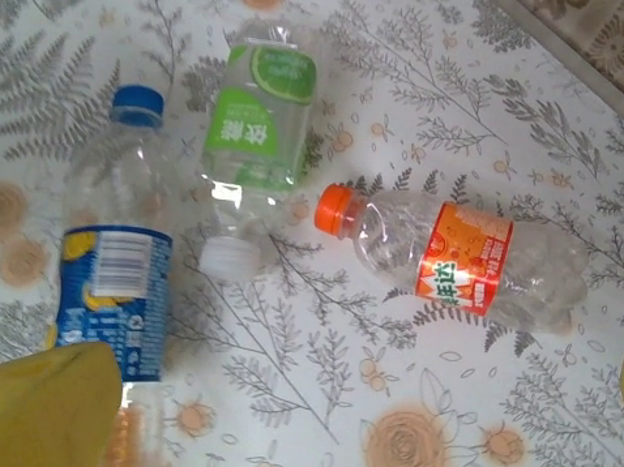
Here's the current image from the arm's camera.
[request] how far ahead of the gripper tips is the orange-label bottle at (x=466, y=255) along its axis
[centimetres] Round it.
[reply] 16 centimetres
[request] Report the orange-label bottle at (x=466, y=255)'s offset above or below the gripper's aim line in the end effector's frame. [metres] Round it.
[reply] 0.08 metres down
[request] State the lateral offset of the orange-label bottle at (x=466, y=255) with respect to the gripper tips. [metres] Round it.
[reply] 0.05 metres to the right
